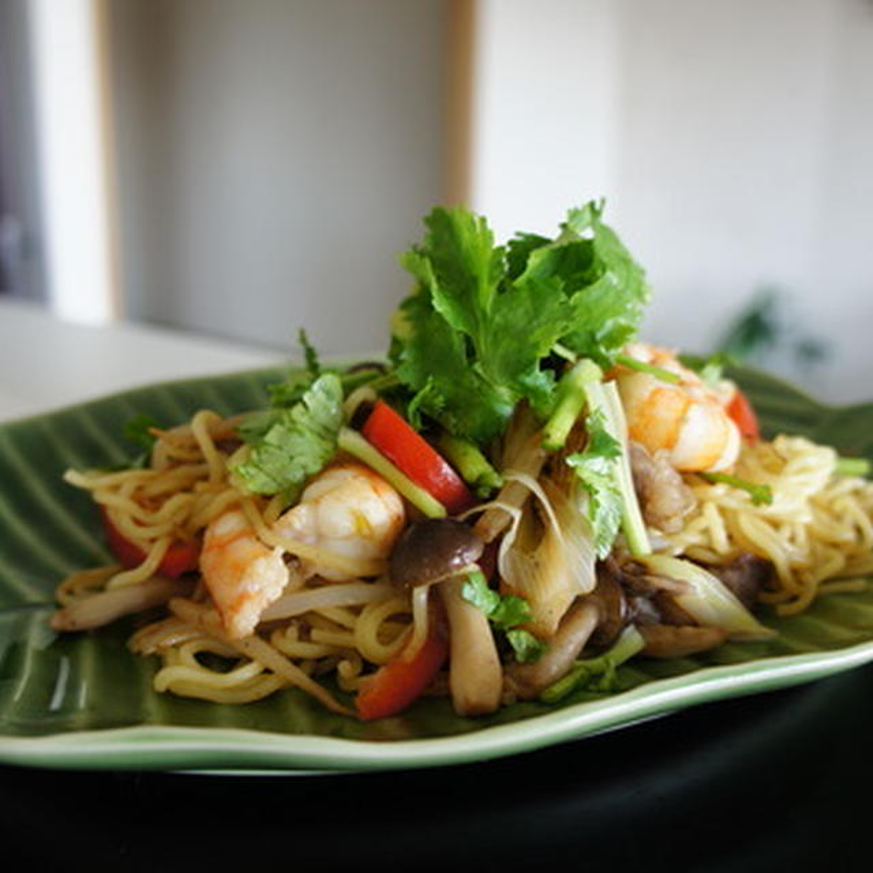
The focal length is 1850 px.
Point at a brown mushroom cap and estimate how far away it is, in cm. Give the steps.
Position in the image: (434, 551)
Edges: (389, 568), (478, 535)
Apparent size = √((478 - 389)² + (568 - 535)²) = 95 px
Physical size ≈ 2.3 cm
Distance = focal length × physical size / apparent size = 1850 × 2.3 / 95 = 44.8 cm
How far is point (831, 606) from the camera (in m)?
0.501
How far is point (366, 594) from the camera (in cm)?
47.8
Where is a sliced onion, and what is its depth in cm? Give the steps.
Position in the image: (549, 555)
Edges: (546, 479), (550, 636)
Apparent size = √((550 - 546)² + (636 - 479)²) = 157 px
Physical size ≈ 3.9 cm
Distance = focal length × physical size / apparent size = 1850 × 3.9 / 157 = 46.0 cm
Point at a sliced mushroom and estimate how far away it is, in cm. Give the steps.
Position in the image: (465, 618)
Edges: (426, 520), (489, 711)
Apparent size = √((489 - 426)² + (711 - 520)²) = 201 px
Physical size ≈ 4.9 cm
Distance = focal length × physical size / apparent size = 1850 × 4.9 / 201 = 45.1 cm
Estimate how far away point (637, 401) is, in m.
0.504
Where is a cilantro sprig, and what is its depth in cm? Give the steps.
Position in the image: (508, 314)
Edges: (398, 374), (628, 254)
Apparent size = √((628 - 398)² + (374 - 254)²) = 259 px
Physical size ≈ 6.7 cm
Distance = focal length × physical size / apparent size = 1850 × 6.7 / 259 = 47.9 cm
